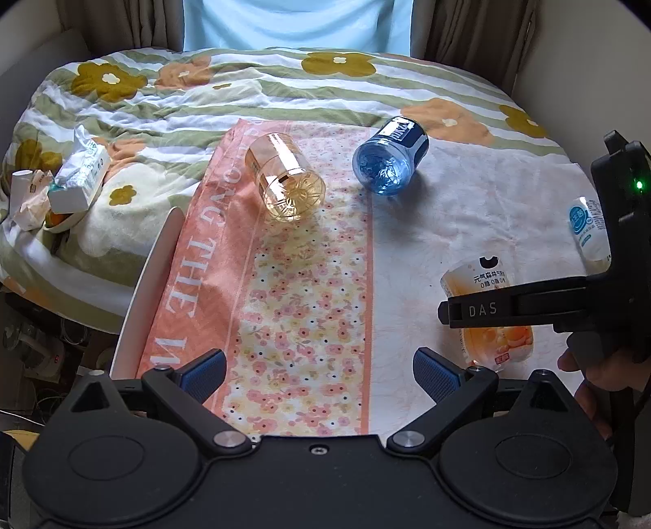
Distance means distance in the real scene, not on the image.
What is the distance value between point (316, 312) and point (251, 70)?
0.961m

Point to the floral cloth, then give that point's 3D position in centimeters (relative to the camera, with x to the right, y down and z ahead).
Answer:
[309, 309], at (-0.8, 2.3, 25.2)

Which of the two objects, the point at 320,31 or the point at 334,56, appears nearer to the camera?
the point at 334,56

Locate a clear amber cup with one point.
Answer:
(285, 177)

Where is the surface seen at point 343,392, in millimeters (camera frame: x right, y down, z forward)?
(18, 83, 218)

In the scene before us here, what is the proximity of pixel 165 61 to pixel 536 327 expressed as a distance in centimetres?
147.2

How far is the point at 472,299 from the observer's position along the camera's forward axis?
0.155 meters

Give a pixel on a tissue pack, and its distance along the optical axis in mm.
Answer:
[79,175], 454 mm

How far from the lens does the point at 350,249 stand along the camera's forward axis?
283 mm

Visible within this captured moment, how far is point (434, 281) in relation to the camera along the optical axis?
26.9 cm

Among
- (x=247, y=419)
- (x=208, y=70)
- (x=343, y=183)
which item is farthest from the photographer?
(x=208, y=70)

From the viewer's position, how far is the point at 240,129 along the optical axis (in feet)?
1.212

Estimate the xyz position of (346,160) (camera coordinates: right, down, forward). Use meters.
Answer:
(0.033, -0.149, 0.349)

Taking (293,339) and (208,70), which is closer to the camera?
(293,339)

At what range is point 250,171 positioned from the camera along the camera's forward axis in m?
0.288

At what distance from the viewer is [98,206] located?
0.519m

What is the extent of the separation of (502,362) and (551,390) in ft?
0.412

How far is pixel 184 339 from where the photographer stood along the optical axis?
228mm

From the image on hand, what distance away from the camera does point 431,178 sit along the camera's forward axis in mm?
340

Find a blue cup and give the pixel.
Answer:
[391, 157]

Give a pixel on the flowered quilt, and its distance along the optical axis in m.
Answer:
[244, 81], 0.792 m

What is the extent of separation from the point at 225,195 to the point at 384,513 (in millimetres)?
319
